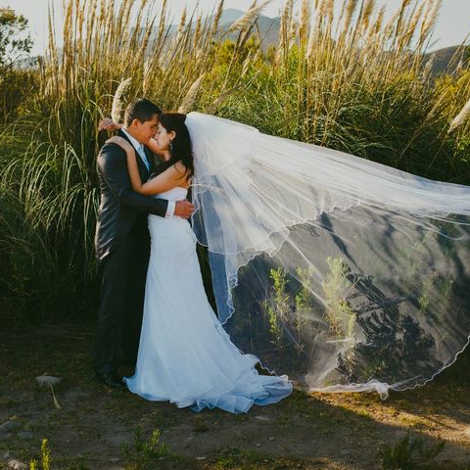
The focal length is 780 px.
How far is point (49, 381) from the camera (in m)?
4.375
